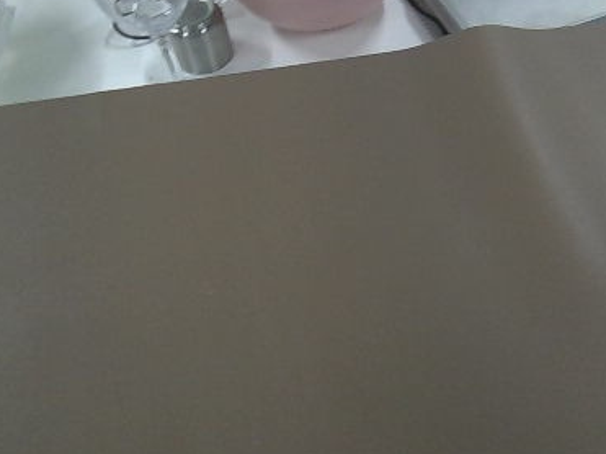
The z-distance from the camera to the spot at (358, 327) is 16.4 in.
The z-distance from the camera to the spot at (53, 445) is 15.9 in.
The distance separating the spot at (543, 167) and the spot at (458, 391) is roughly 6.2 in.
The range from the camera to the spot at (262, 418) is 15.6 in.
The 3D distance between the spot at (383, 423) and the spot at (405, 453) comes to 0.7 in.
